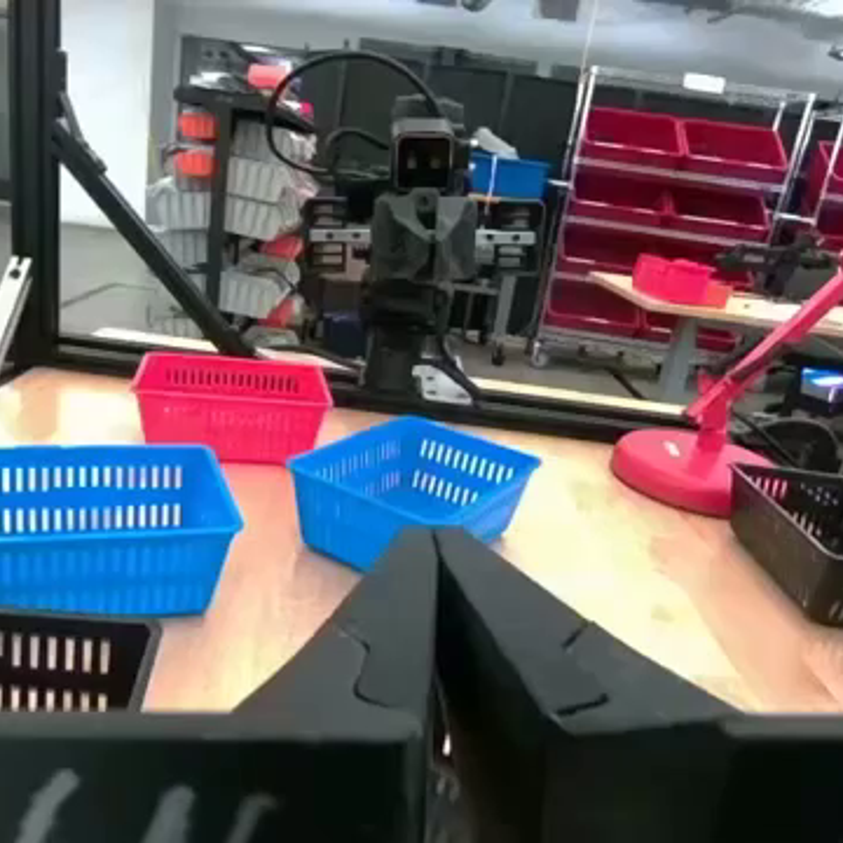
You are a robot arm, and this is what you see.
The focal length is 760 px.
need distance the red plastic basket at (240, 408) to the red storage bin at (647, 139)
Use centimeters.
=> 381.3 centimetres
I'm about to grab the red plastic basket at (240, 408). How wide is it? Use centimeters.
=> 13.5 centimetres
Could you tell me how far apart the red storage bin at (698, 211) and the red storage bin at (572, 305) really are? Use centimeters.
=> 76.0 centimetres
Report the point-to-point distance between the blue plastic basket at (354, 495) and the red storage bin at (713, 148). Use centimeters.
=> 402.9 centimetres
